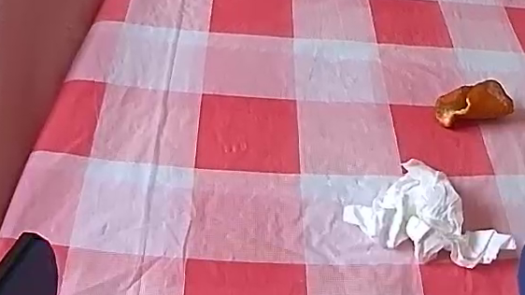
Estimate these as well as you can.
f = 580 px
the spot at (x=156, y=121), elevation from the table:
0.0 in
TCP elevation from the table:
4.9 in
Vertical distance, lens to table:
9.5 in
